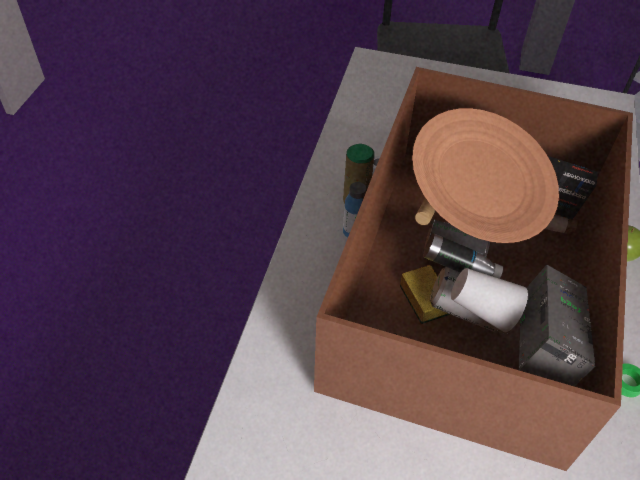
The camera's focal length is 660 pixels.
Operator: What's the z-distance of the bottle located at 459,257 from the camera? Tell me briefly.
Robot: Approximately 3.5 feet.
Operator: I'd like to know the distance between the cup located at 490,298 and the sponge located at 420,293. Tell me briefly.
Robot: Estimated: 0.6 feet.
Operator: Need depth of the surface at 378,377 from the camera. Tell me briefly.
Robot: Around 3.2 feet.
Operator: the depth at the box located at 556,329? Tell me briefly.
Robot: 3.0 feet or so.
